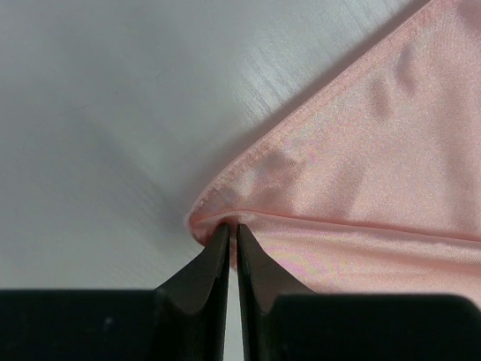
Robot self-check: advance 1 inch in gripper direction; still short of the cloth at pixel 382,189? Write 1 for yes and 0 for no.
0
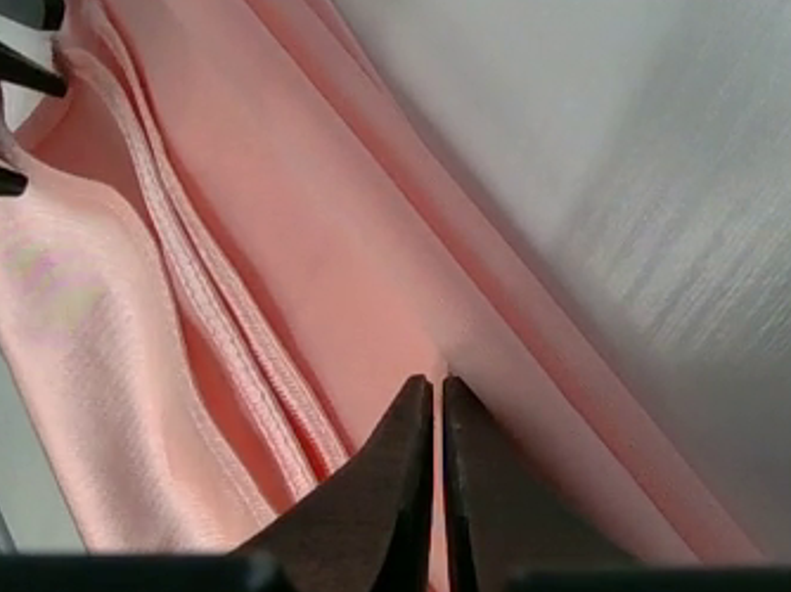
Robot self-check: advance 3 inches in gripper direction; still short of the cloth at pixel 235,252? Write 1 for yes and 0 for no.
0
